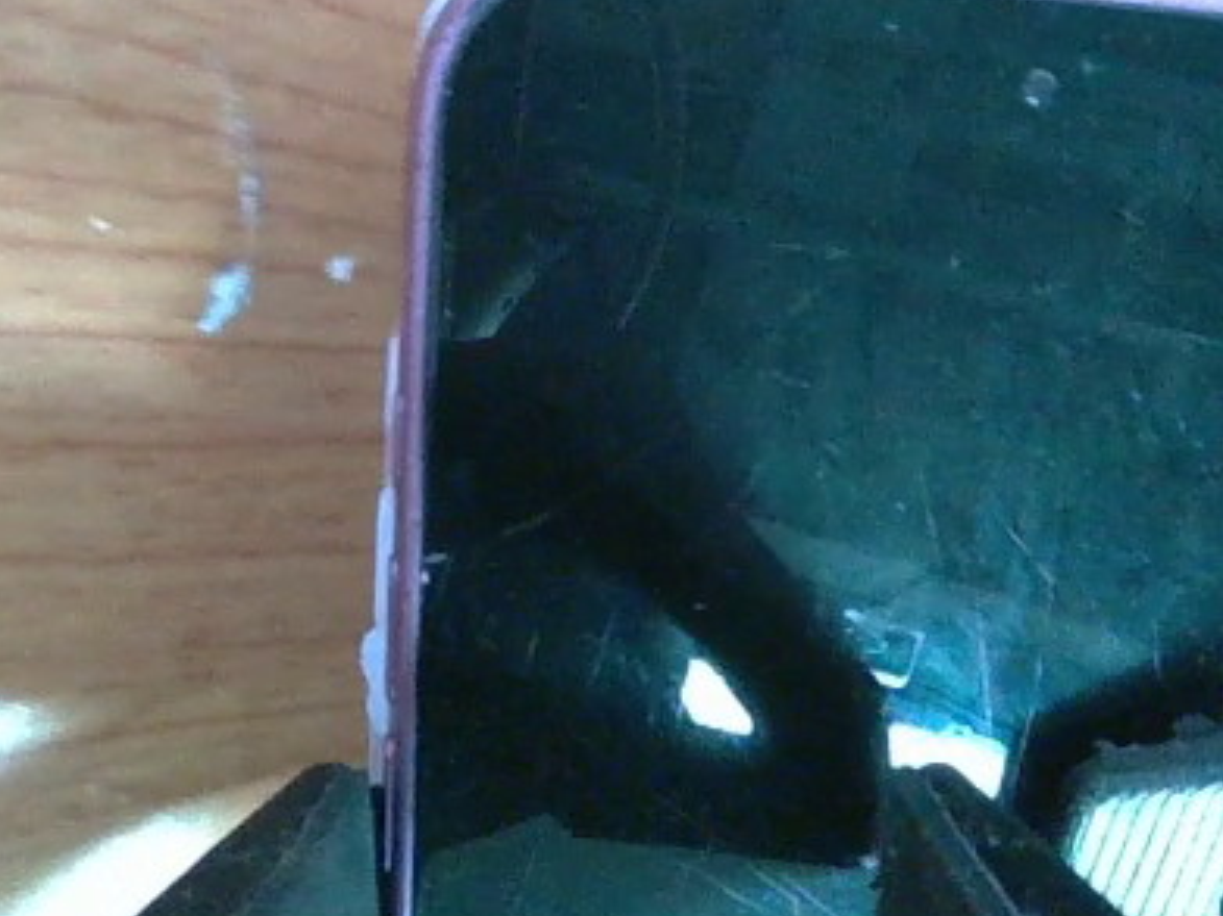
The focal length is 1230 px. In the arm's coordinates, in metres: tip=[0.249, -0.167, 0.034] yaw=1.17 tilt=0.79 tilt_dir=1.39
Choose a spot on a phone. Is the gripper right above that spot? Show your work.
Phone: at (880, 292)
Where the gripper would land: (593, 815)
Gap right in the picture ≈ 0.020 m
Gap up in the picture ≈ 0.041 m
Picture right, in the arm's axes = (cos(yaw), sin(yaw)) = (cos(1.17), sin(1.17)) = (0.390, 0.921)
Picture up, in the arm's axes = (-sin(yaw), cos(yaw)) = (-0.921, 0.390)
Move = gap right × picture right + gap up × picture up = 0.020 × (0.390, 0.921) + 0.041 × (-0.921, 0.390) = (-0.030, 0.034) m
Target = tip + move = (0.249, -0.167) + (-0.030, 0.034) = (0.219, -0.133) m
Distance to move = √((-0.030)² + 0.034²) = 0.045 m
Lined up (within 0.02 m)? 0.045 ≥ 0.02, so no
